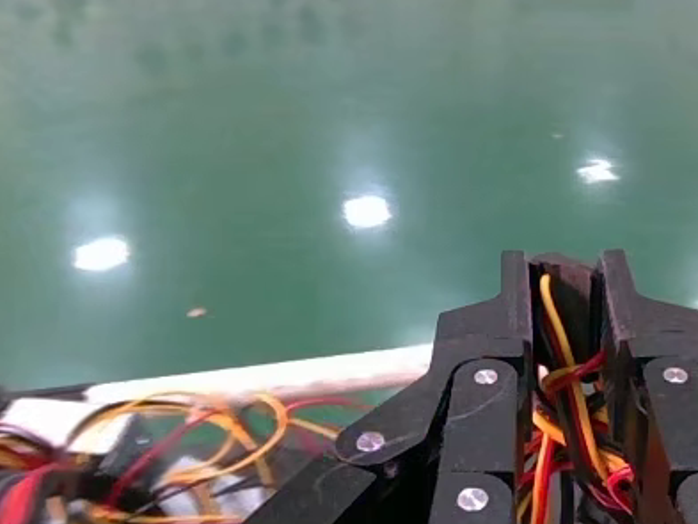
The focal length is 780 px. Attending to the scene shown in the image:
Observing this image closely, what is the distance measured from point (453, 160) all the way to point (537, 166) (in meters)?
0.282

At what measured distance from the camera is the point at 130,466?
36.0 cm

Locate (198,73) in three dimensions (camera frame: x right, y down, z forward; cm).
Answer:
(-56.8, -74.0, 324.1)

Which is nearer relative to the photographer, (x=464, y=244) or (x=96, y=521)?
(x=96, y=521)

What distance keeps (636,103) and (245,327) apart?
5.848 feet

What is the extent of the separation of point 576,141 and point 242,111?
1.224 m

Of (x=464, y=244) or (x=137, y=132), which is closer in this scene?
(x=464, y=244)

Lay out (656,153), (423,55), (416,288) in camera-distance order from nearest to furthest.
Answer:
(416,288) < (656,153) < (423,55)

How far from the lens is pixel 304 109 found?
2.963m

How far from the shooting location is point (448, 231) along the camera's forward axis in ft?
7.510

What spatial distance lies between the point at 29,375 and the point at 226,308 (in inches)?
17.98

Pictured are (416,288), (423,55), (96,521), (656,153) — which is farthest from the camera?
(423,55)

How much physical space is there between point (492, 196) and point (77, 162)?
135.1cm

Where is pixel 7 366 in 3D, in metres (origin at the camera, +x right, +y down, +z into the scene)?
(-0.764, 0.243, 1.979)

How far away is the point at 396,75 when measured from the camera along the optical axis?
3.154m

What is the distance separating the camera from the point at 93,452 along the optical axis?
0.360 m

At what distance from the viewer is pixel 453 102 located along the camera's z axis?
296.1 cm

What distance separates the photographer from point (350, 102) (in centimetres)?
299.9

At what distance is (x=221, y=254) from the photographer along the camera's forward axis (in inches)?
89.79

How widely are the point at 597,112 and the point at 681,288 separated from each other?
1056mm

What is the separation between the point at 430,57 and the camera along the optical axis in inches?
129.44

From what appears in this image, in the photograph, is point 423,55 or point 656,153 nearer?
point 656,153

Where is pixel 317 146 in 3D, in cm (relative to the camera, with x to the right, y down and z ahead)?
(-9.4, -39.3, 273.2)
